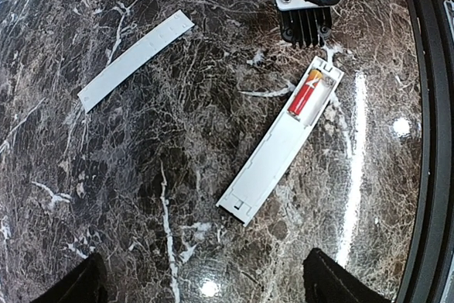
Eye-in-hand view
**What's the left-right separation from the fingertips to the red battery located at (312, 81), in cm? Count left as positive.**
-8.8

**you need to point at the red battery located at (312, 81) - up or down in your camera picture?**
up

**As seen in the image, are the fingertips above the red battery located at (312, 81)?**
no

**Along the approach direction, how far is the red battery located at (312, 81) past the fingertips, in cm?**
13.8

